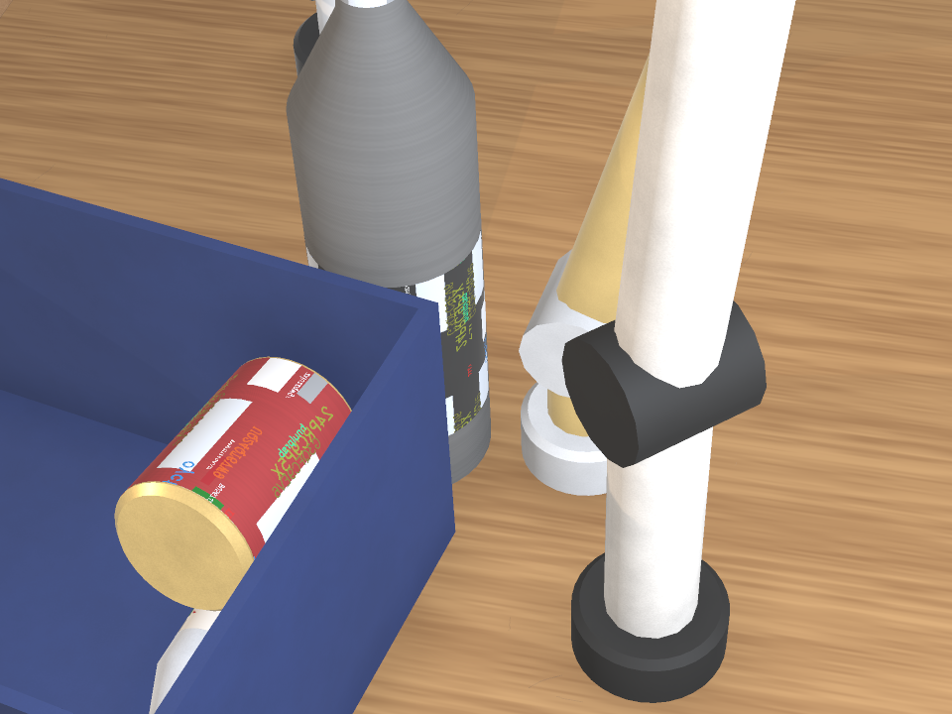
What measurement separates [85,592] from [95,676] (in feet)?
0.176

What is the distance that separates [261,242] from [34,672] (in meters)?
0.330

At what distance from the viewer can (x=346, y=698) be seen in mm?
846

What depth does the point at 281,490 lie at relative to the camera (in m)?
0.802

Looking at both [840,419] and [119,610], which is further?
[840,419]

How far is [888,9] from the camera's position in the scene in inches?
49.08

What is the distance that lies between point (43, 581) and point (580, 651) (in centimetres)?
28.5

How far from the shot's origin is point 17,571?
0.926m

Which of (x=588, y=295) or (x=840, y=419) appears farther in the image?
(x=840, y=419)

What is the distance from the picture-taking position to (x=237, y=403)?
2.704 feet

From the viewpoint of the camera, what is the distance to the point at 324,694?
2.677 feet

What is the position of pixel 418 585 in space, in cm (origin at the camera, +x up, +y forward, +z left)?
(-11.7, 90.3, 2.9)

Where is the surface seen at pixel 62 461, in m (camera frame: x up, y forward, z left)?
(-0.058, 0.978, 0.229)

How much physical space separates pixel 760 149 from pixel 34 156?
67.8 cm

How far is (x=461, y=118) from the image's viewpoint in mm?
803

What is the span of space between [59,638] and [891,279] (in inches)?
20.61

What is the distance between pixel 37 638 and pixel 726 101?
49.0 centimetres

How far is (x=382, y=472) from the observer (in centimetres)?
80.6

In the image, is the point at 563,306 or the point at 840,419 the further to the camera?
the point at 840,419

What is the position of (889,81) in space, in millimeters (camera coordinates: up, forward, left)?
(186, 1189, -279)

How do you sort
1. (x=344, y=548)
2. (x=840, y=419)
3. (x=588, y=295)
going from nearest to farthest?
(x=344, y=548) < (x=588, y=295) < (x=840, y=419)

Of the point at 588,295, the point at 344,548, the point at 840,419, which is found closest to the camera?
the point at 344,548

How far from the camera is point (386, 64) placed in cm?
77.5
